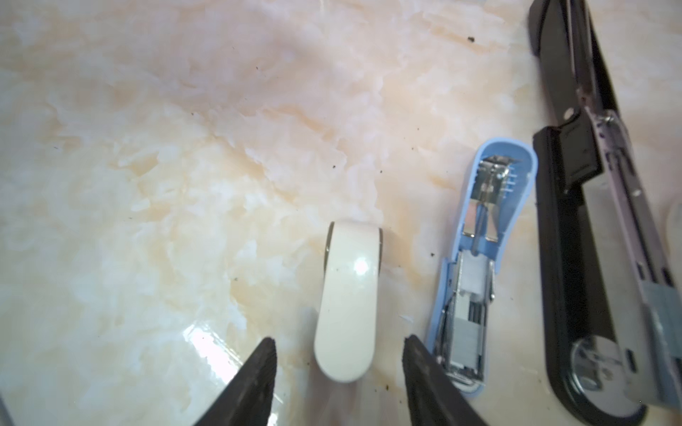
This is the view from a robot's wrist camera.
In this image, which is closer: the point at (176,117) or the point at (113,316)? -> point at (113,316)
In this image, which is closer: the point at (128,305) or the point at (526,22)? -> point at (128,305)
How far does the point at (310,261) sit from the point at (526,22) (inches)? -> 10.5
How far is the point at (610,96) from me, looking through this camera (inches)? -> 5.5
